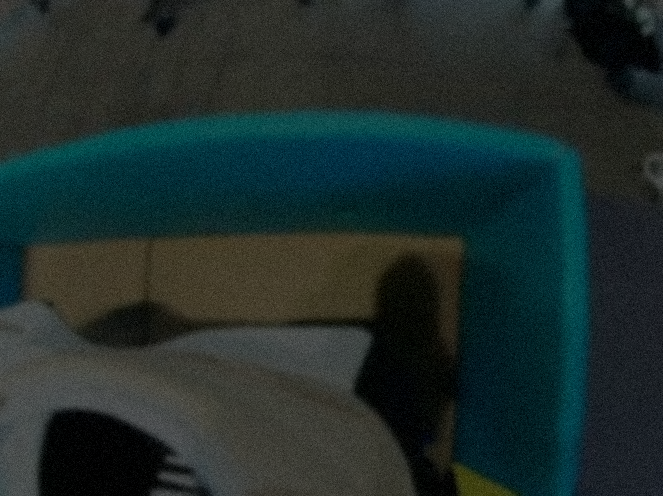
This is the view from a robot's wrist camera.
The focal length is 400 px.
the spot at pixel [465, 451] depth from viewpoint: 20 centimetres.
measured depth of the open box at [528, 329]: 13 centimetres.
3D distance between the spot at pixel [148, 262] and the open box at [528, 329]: 24 centimetres.
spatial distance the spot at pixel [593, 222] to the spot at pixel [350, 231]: 18 centimetres.
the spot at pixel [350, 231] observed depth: 25 centimetres.
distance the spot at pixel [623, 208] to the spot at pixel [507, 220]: 17 centimetres.
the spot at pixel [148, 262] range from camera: 26 centimetres.
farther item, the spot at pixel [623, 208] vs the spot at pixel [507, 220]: The spot at pixel [623, 208].
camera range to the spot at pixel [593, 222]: 25 centimetres.
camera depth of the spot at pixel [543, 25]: 116 centimetres.
